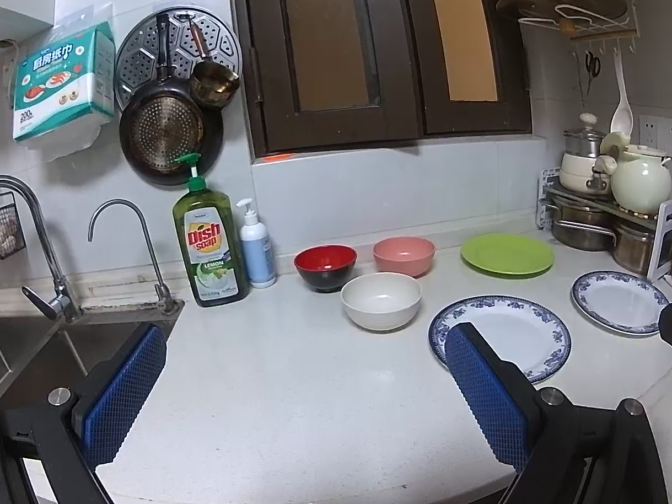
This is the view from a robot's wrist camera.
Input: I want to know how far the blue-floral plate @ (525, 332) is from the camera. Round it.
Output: About 41 cm from the camera.
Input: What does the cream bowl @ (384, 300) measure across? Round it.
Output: That'd be about 13 cm.
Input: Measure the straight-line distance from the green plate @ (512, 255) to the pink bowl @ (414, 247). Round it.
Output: Looks like 24 cm.
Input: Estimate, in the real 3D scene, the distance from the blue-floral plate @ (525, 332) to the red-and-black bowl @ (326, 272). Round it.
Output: 35 cm
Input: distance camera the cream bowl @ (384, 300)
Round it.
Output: I'd say 56 cm.
